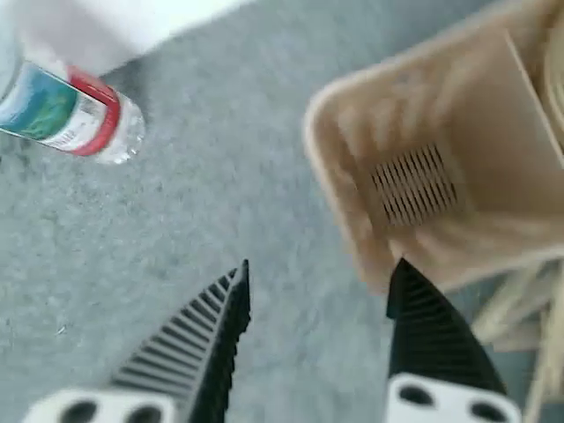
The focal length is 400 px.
From the look of it, the spot at (404, 214) is 28.0 cm from the camera.
From the look of it, the spot at (287, 285) is 29.3 cm from the camera.
Between the spot at (287, 249) and the spot at (287, 285), the distance is 2.6 cm.
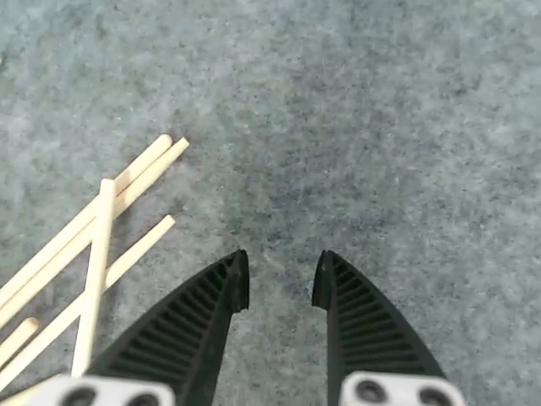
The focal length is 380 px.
From the look of it, the spot at (137, 164) is 14.5 cm from the camera.
From the look of it, the spot at (375, 291) is 10.6 cm from the camera.
Between the spot at (375, 291) and the spot at (232, 41), the distance is 10.5 cm.
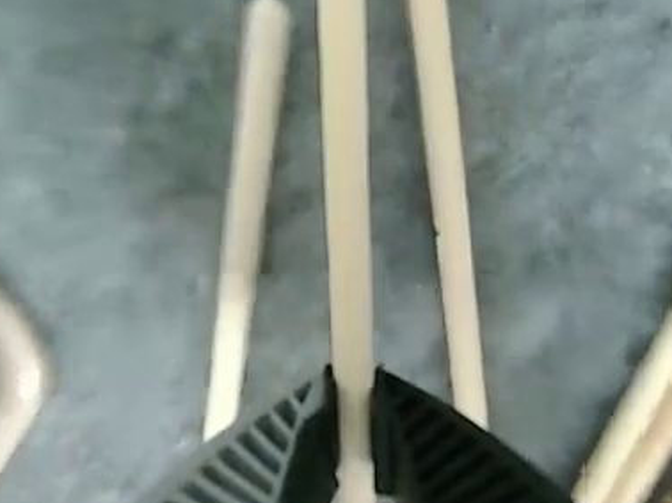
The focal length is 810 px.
From the look of it, the spot at (480, 404) is 15.7 cm from the camera.
From the look of it, the spot at (120, 464) is 16.5 cm from the camera.
Between the spot at (214, 470) and the spot at (123, 384), the distance is 6.0 cm.
